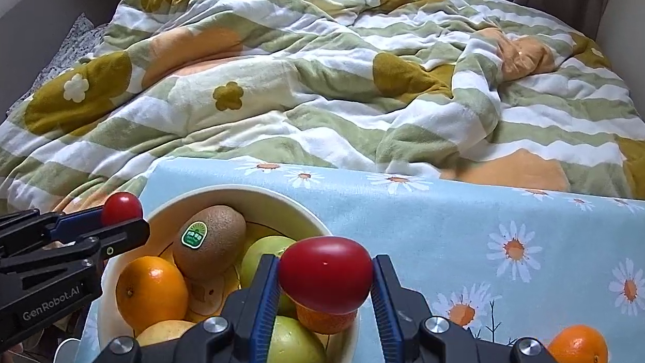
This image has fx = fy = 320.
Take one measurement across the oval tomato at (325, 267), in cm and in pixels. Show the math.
Real size ≈ 2.8 cm
Edges: (319, 311), (331, 236)
Apparent size = √((331 − 319)² + (311 − 236)²) = 76 px
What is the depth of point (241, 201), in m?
0.244
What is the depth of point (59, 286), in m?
0.095
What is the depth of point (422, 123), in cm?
46.5
